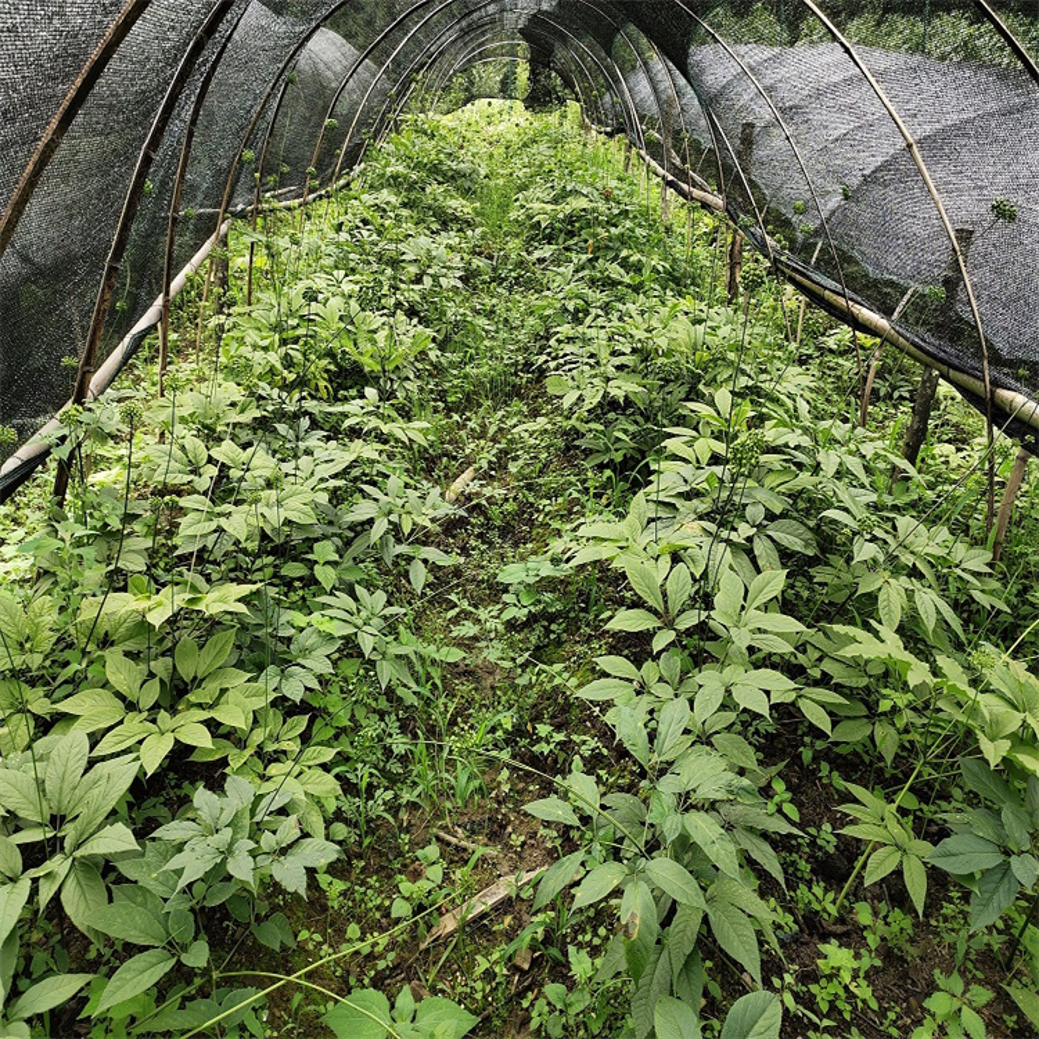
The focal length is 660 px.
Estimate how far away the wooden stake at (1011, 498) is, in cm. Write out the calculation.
Edge pixels: (1025, 450), (992, 561)
True size ≈ 40.2 cm
Apparent size = √((1025 - 992)² + (561 - 450)²) = 116 px
Distance = focal length · true size / apparent size = 660 · 40.2 / 116 = 228.7 cm
